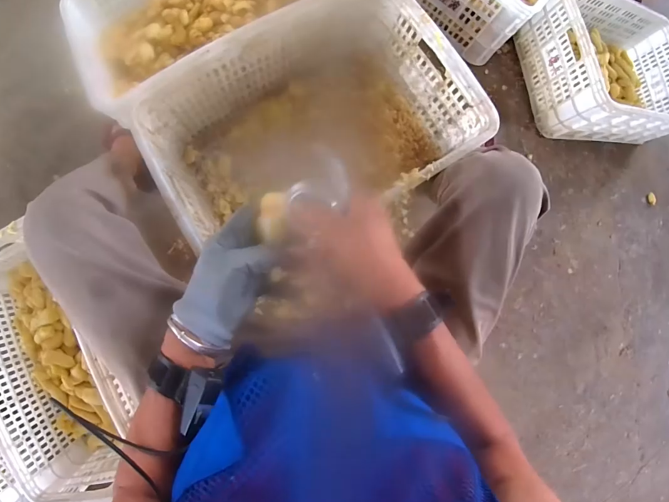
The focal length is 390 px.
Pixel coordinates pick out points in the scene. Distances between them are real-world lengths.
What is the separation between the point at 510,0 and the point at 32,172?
3.860 feet

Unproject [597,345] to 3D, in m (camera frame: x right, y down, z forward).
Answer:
(0.764, 0.276, 0.903)

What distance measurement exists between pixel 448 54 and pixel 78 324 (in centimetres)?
67.0

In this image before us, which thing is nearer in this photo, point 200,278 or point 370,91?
point 200,278

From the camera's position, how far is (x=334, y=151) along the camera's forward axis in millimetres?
853

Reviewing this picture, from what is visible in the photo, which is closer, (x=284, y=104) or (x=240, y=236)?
(x=240, y=236)

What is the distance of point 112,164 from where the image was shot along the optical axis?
54.2 centimetres

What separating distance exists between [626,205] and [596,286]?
0.285 metres

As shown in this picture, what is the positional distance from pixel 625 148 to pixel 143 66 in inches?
52.06

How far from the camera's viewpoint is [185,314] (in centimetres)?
33.7

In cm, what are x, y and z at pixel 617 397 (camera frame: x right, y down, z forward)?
(89.6, 46.6, 90.8)

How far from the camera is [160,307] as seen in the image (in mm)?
416

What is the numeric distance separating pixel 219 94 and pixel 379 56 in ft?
1.200

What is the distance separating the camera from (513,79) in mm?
888

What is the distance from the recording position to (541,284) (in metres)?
0.877

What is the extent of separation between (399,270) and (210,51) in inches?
17.79

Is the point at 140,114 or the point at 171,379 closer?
the point at 171,379

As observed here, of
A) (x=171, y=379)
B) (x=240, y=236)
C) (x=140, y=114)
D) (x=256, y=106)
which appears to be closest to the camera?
(x=171, y=379)

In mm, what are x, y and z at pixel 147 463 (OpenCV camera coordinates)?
(-177, 205, 297)

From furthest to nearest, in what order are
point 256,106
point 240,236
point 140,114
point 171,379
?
point 256,106 → point 140,114 → point 240,236 → point 171,379

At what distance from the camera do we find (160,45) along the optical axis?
2.142ft

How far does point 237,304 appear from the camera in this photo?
0.354 metres

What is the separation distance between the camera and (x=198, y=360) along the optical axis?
344 mm
